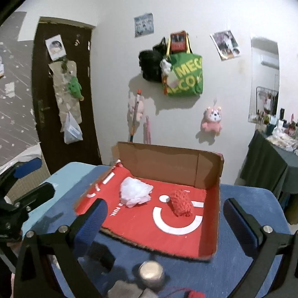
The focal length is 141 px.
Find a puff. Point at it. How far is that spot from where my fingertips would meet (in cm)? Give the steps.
Where the fingertips would meet: pixel (165, 197), depth ~ 12.9 cm
Puff: pixel (136, 191), depth ~ 36.9 cm
Forward = object depth - fingertip depth = 36.9 - 12.9 = 24.0 cm
Right of the fingertips ~ -8.0 cm
Down from the fingertips ~ 5.1 cm
Straight-line distance = sqrt(forward**2 + right**2 + down**2) = sqrt(24.0**2 + (-8.0)**2 + 5.1**2) = 25.8 cm
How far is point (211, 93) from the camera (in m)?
1.10
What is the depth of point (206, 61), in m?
0.97
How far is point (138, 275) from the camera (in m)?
0.21
